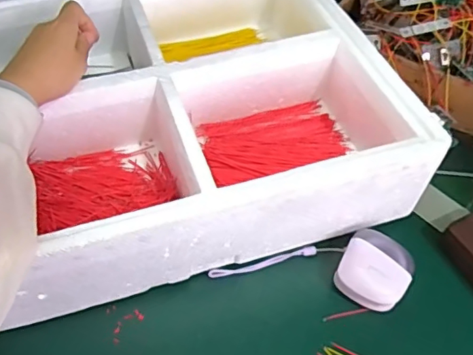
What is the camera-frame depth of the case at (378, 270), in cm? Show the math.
Edge pixels: (344, 250), (408, 289)
Real size across the view ≈ 6.4 cm
Size in pixels = √((408 - 344)² + (289 - 250)²) = 75 px
Focal length ≈ 500 px
Depth = focal length · real size / size in pixels = 500 · 6.4 / 75 = 42.7 cm
